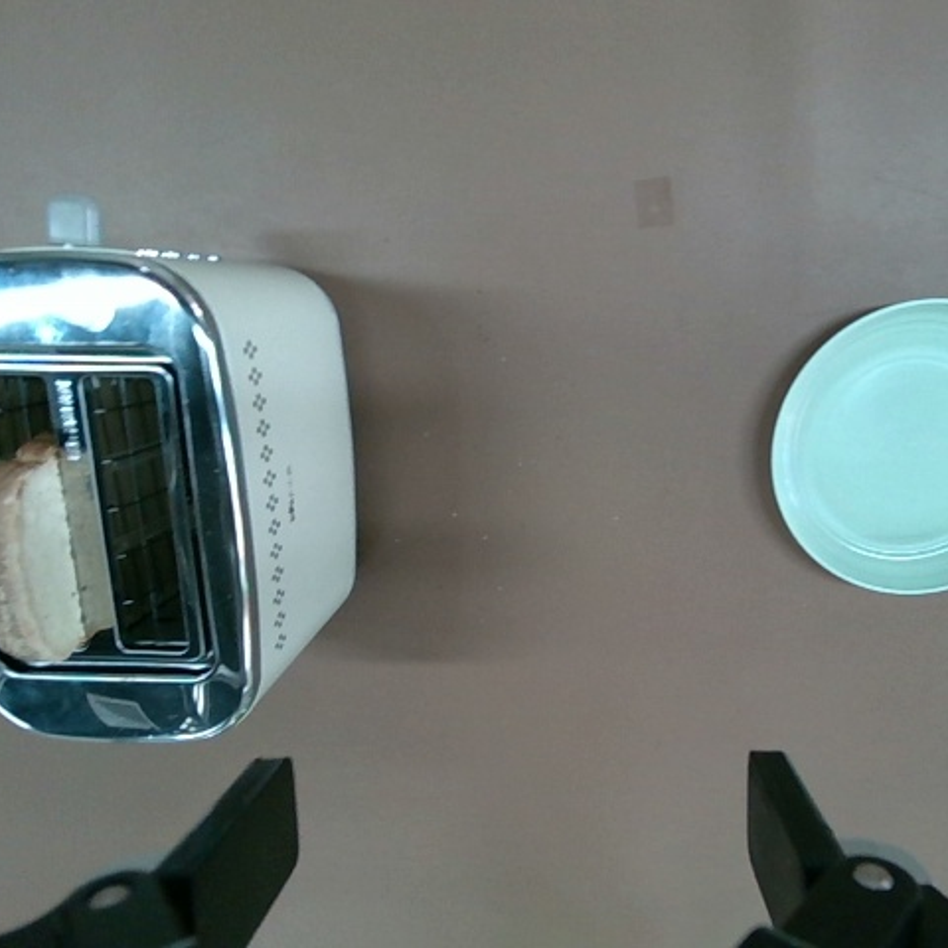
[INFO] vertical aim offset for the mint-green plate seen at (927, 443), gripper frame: up: 5.7 cm
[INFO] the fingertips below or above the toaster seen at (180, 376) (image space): below
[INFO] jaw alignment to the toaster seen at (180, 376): left: 17.1 cm, up: 9.4 cm
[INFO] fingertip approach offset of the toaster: 19.3 cm
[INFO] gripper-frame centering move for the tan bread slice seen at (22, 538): left: 23.4 cm, up: 2.2 cm
